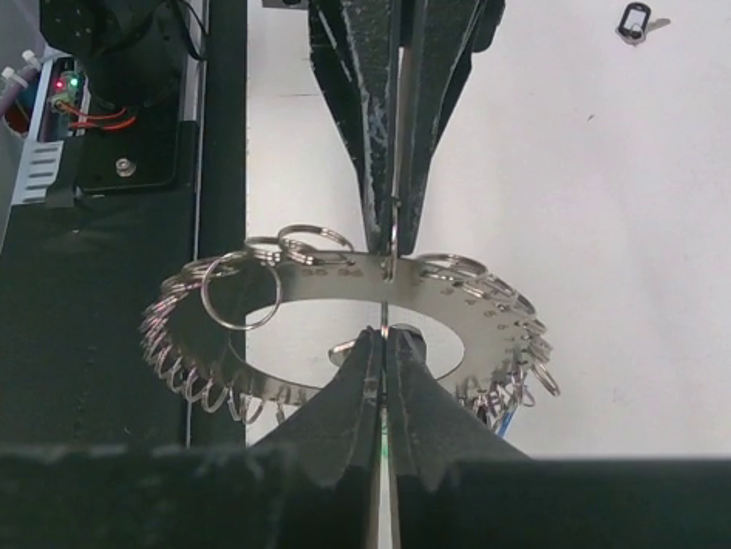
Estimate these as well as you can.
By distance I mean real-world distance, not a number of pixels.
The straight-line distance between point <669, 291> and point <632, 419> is ten centimetres.
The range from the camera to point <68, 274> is forty-one centimetres.
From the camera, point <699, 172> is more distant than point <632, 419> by nine centimetres.
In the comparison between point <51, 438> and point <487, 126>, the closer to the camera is point <51, 438>.
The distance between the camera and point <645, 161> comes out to forty-five centimetres.
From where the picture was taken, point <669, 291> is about forty centimetres away.
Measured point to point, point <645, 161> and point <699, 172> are four centimetres apart.
